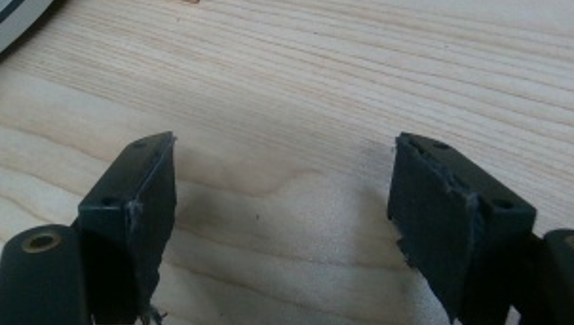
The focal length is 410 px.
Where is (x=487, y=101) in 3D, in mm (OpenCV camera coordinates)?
(60, -19, 131)

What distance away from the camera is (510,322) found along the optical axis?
9.8 centimetres

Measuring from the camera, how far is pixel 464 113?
12.9cm

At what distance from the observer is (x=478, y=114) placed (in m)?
0.129

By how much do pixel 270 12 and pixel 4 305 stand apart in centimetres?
12.4

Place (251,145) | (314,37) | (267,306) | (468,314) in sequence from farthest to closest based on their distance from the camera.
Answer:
(314,37), (251,145), (267,306), (468,314)

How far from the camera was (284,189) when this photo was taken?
0.371 ft

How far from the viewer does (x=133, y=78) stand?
127 mm

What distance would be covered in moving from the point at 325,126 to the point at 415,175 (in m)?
0.043

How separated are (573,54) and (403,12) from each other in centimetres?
5.5

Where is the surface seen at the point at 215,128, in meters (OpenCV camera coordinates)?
(-0.021, -0.010, 0.121)

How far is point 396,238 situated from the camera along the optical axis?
0.357ft

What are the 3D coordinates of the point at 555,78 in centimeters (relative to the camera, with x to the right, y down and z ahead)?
(8.4, -2.6, 13.7)

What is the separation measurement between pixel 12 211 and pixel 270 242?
0.070 meters

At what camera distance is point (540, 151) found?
0.408 feet

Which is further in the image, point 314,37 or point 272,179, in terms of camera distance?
point 314,37

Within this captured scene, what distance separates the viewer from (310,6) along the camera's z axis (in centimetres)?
14.7

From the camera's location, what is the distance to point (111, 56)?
0.131m

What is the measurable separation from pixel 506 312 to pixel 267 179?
0.062 m

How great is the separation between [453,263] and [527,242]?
0.012 m

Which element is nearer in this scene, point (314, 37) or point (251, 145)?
point (251, 145)

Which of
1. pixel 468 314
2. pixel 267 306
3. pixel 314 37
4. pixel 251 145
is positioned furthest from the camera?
pixel 314 37

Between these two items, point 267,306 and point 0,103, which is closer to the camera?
point 267,306
